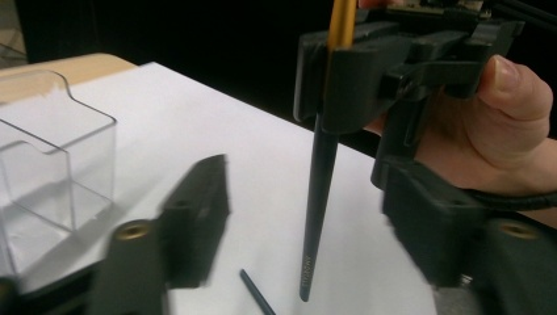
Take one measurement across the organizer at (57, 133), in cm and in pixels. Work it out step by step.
Real size ≈ 12.4 cm
Edges: (58, 74), (58, 244)
Size in pixels = 244 − 74 = 170 px
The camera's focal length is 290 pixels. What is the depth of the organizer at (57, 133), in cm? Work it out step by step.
Distance = focal length × real size / size in pixels = 290 × 12.4 / 170 = 21.2 cm
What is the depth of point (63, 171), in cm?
17.8
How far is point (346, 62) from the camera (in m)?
0.073
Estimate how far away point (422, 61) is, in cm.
9.6
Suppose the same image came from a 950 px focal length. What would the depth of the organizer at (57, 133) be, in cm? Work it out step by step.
Distance = focal length × real size / size in pixels = 950 × 12.4 / 170 = 69.3 cm
